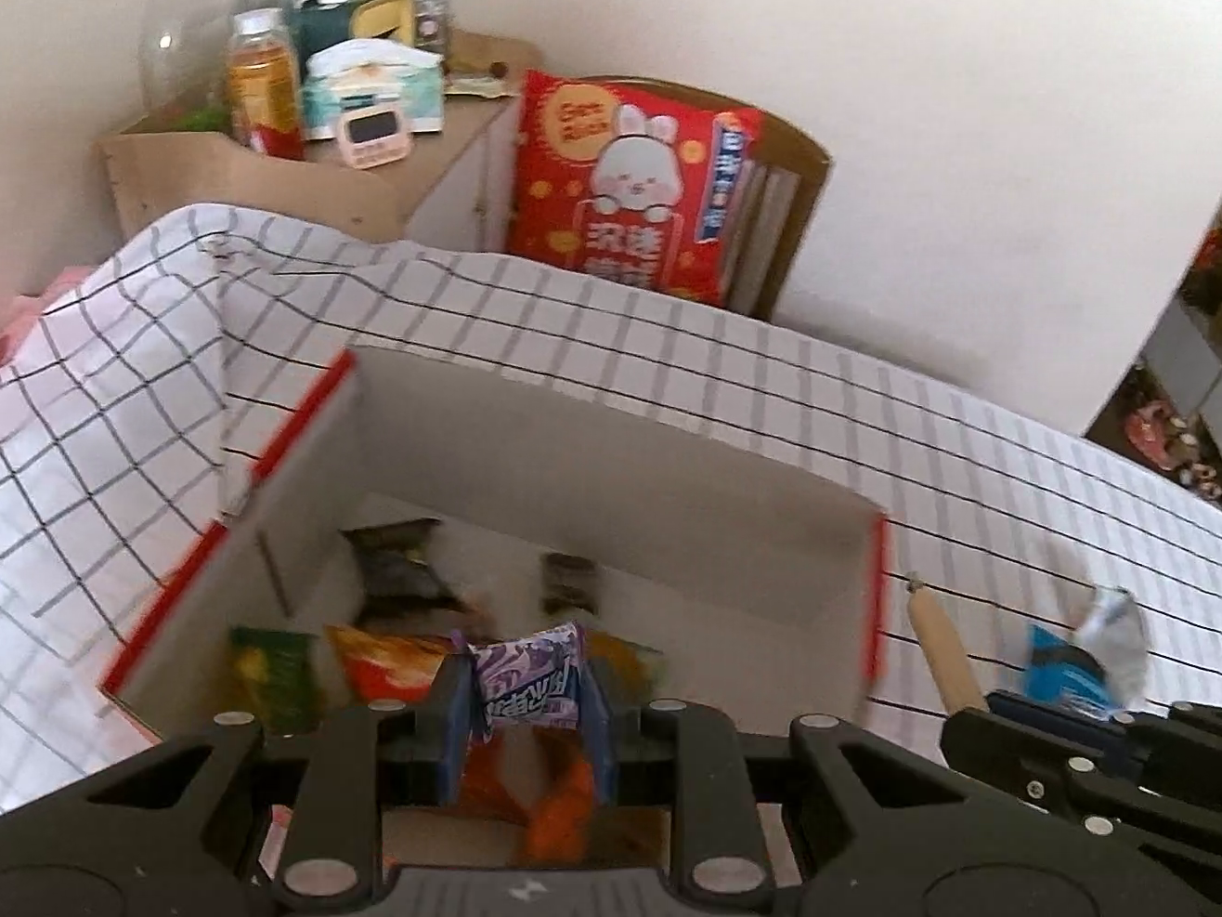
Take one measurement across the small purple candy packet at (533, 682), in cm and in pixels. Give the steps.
Actual size ≈ 1.8 cm
Edge pixels: (524, 638), (543, 725)
Size in the image = sqrt((543 - 524)^2 + (725 - 638)^2) = 89 px
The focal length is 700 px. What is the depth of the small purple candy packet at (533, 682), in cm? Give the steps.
Depth = focal length * actual size / size in the image = 700 * 1.8 / 89 = 14.2 cm
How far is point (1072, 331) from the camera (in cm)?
98.9
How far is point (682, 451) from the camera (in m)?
0.32
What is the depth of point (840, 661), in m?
0.28
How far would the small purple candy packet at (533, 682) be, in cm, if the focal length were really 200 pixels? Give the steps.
Depth = focal length * actual size / size in the image = 200 * 1.8 / 89 = 4.0 cm
